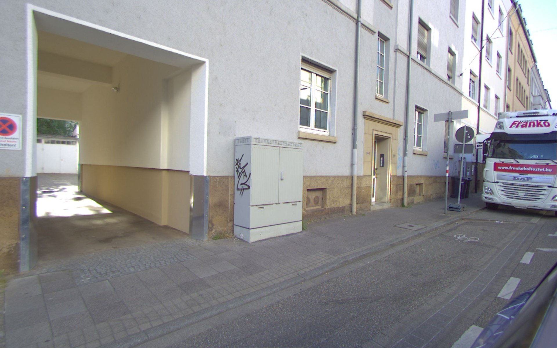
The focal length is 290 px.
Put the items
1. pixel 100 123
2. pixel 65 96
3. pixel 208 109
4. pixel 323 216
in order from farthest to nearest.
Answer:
1. pixel 65 96
2. pixel 100 123
3. pixel 323 216
4. pixel 208 109

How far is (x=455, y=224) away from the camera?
7.76 m

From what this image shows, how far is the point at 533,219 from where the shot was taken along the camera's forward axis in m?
9.02

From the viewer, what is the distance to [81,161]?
12530mm

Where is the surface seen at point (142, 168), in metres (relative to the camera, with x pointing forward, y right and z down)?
(7.24, -3.33, -0.05)

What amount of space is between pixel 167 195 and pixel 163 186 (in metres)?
0.22

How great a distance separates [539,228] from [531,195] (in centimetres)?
305

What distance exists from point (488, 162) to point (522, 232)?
14.5 feet

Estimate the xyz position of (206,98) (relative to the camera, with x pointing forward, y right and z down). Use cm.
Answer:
(509, -120, -123)

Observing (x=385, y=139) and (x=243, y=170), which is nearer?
(x=243, y=170)

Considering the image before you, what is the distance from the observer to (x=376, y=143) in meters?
10.3

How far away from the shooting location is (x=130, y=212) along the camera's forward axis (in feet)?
25.1

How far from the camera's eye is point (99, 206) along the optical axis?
8496 mm

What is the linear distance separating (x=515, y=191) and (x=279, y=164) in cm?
978

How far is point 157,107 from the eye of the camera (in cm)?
631

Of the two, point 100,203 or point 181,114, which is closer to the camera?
point 181,114

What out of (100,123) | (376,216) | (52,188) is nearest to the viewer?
(376,216)

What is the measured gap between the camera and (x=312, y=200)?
7.37m

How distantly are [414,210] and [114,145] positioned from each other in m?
9.60

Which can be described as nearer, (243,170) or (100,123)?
(243,170)

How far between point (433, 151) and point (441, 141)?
3.55ft

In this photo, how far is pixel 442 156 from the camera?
44.9 ft

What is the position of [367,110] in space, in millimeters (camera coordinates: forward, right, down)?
(8640, 2801, -1740)
